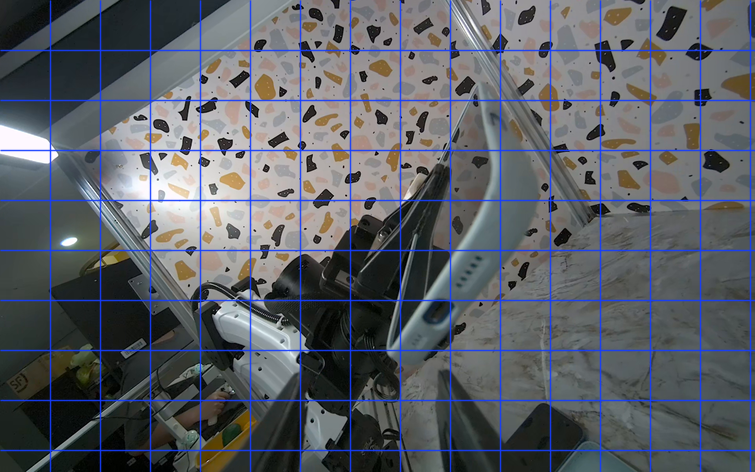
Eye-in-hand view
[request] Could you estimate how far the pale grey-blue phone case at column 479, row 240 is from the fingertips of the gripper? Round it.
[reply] 7 cm
